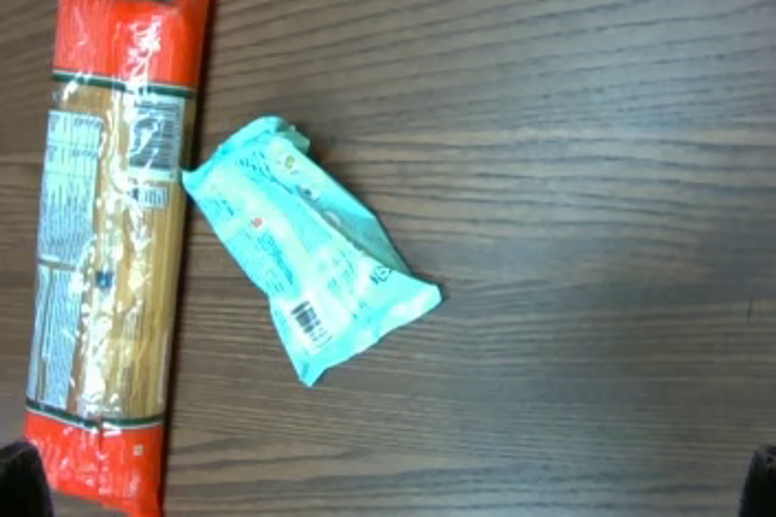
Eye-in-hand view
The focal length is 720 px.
- How wide does the hand have to open to take the packet at pixel (306, 245)? No need to be exact. Tell me briefly.
- Side to side, the width of the packet at pixel (306, 245) is about 7cm.
- From end to end, how long is the packet at pixel (306, 245)? No need to be exact. Tell me briefly.
- In the real world, the longest dimension of the packet at pixel (306, 245) is about 12cm.
